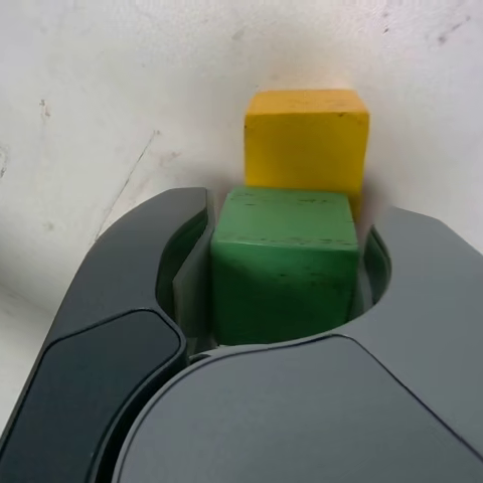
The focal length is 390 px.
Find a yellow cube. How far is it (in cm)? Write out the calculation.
Position in the image: (305, 136)
Edge pixels: (244, 142), (364, 155)
Apparent size = sqrt((364 - 244)^2 + (155 - 142)^2) = 121 px
Real size: about 3.9 cm
Depth = focal length * real size / apparent size = 390 * 3.9 / 121 = 12.6 cm
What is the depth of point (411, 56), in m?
0.143
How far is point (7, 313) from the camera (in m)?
0.263
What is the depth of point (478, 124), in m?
0.150
